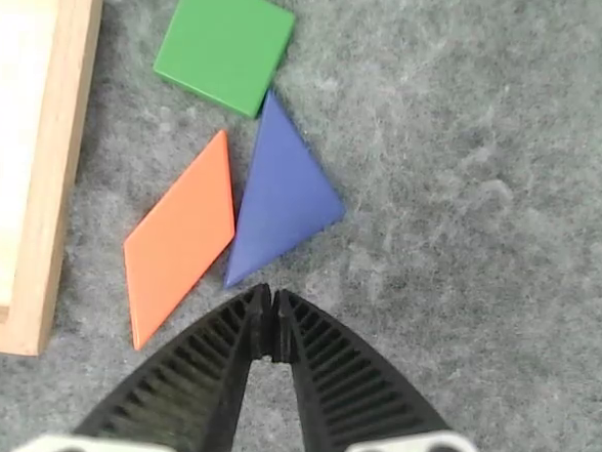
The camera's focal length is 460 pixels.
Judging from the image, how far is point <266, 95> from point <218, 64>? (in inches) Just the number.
0.7
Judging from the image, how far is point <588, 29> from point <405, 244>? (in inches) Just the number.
4.1
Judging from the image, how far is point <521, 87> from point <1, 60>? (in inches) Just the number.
7.0
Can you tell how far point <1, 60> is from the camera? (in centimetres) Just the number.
14.7
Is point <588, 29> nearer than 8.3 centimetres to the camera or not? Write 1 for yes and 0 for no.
0
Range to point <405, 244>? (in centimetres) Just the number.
16.9
